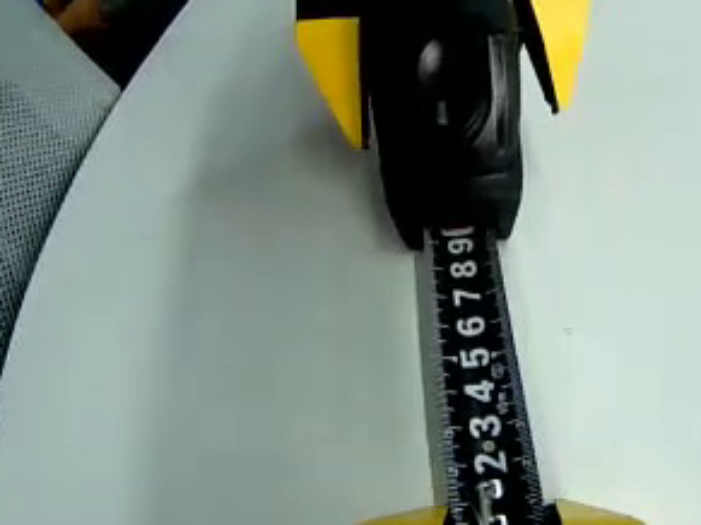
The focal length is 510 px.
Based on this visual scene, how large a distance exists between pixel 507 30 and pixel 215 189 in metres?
0.144

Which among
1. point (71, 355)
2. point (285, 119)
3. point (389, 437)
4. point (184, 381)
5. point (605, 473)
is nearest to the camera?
point (605, 473)

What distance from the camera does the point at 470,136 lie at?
139 millimetres

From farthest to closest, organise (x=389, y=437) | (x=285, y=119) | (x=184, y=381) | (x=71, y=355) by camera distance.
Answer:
(x=285, y=119)
(x=71, y=355)
(x=184, y=381)
(x=389, y=437)

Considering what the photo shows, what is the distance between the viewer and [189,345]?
17.7 centimetres

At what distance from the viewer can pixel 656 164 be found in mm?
173

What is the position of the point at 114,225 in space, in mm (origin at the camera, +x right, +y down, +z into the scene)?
(-116, -18, 229)

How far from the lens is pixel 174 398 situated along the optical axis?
0.166m

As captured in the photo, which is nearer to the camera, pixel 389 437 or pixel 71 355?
pixel 389 437

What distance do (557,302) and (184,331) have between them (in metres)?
0.131

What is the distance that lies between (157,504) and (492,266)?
13.3cm

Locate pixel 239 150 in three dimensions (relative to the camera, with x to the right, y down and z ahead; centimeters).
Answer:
(-5.4, -5.2, 23.5)

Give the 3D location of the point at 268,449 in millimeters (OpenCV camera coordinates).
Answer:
(-27, 56, 148)

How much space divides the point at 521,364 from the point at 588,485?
0.041m

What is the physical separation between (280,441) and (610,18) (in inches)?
10.77

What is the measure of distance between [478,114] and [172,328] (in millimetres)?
131

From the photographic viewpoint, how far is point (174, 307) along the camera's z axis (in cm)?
18.9

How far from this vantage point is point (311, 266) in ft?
0.602

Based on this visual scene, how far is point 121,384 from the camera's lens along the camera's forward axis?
0.575ft

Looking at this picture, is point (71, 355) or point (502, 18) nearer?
point (502, 18)

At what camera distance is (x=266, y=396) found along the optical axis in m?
0.158

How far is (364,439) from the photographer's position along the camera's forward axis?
142mm

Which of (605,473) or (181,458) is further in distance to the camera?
(181,458)
